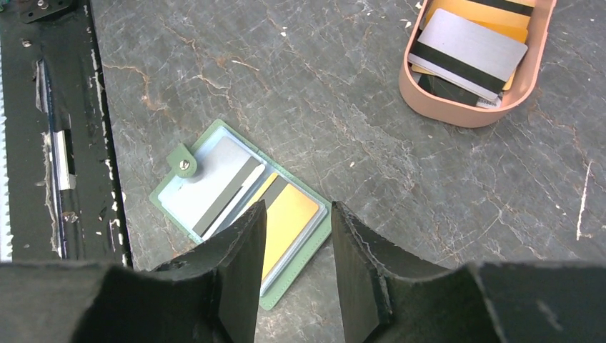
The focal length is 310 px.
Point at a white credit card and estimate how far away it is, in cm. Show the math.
Pixel: (468, 53)
Opposite edges: (453, 82), (480, 26)
Size in pixels = √((480 - 453)² + (82 - 26)²) = 62 px
Actual size ≈ 5.6 cm
Distance from the camera = focal length × actual size / size in pixels = 310 × 5.6 / 62 = 28.0 cm
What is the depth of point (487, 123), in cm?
25.9
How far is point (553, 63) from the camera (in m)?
0.281
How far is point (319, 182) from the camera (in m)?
0.283
